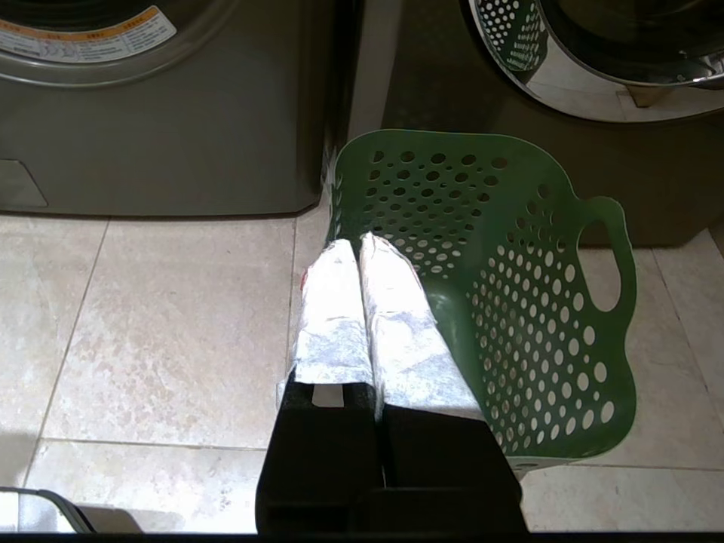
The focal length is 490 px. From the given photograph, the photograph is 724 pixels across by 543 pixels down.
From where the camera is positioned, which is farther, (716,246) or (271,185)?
(716,246)

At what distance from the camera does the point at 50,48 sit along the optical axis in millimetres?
571

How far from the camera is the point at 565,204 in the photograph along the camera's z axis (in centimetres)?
58.0

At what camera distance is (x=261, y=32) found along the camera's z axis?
0.57 meters

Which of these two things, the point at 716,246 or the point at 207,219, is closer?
the point at 207,219

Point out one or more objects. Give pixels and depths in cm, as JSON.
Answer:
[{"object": "basket", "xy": [512, 302], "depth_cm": 68.4}]

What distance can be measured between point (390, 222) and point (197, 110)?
311 millimetres

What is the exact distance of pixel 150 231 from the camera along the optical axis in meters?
0.82

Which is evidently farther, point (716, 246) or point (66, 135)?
point (716, 246)

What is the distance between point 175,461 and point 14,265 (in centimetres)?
43.5

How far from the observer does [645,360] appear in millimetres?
830

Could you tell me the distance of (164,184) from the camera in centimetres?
75.9

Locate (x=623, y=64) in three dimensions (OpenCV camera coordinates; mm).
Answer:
(308, -246, 602)

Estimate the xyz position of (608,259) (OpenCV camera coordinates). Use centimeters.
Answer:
(44.8, -2.2, 93.2)

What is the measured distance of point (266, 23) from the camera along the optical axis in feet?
1.84

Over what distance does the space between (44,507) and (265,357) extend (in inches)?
15.09

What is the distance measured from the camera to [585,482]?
2.317 ft

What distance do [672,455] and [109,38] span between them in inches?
37.96
